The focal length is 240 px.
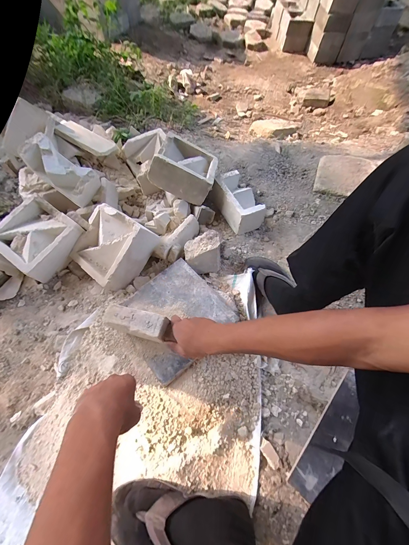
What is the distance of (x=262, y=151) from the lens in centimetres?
104.4

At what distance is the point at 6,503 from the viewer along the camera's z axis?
48.9cm

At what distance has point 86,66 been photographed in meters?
1.281

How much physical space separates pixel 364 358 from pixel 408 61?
217.7 cm

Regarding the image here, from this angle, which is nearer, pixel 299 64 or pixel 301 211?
pixel 301 211

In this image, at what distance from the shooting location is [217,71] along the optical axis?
1802 mm

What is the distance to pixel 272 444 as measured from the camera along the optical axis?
0.537 metres

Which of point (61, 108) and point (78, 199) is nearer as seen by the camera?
point (78, 199)

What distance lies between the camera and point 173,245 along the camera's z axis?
2.356ft

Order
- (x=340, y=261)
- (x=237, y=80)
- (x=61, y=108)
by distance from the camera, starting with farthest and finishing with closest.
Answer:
(x=237, y=80) → (x=61, y=108) → (x=340, y=261)

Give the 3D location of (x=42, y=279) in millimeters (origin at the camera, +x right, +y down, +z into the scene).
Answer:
(-487, 22, 712)

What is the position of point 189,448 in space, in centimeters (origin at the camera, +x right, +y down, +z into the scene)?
(-3.2, 37.2, 49.8)

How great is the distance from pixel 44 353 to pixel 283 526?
680 millimetres

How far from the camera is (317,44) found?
1730mm

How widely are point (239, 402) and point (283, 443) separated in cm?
13.4

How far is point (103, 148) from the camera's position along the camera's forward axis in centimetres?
88.3

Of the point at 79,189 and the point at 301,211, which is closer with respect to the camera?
the point at 79,189

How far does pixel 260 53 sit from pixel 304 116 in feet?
2.863

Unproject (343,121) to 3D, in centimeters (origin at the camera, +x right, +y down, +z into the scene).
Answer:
(88.0, -95.7, 149.3)

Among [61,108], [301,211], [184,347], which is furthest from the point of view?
[61,108]

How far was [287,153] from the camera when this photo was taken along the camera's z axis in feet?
3.486

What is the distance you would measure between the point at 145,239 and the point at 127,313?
243 mm

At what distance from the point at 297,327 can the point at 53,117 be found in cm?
117.5
